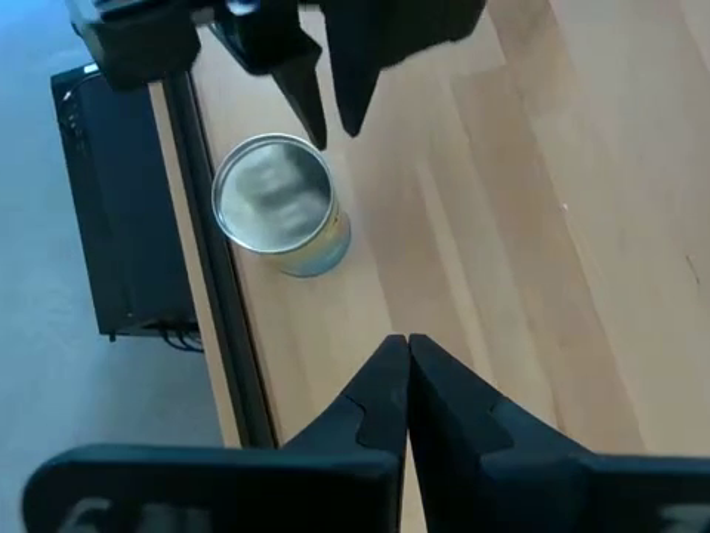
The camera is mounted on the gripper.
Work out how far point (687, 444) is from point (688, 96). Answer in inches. 10
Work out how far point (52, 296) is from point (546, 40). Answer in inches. 51
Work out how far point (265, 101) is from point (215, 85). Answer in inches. 2
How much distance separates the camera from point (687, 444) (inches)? 12
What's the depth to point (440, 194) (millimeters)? 358
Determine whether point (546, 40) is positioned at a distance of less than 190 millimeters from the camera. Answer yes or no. No
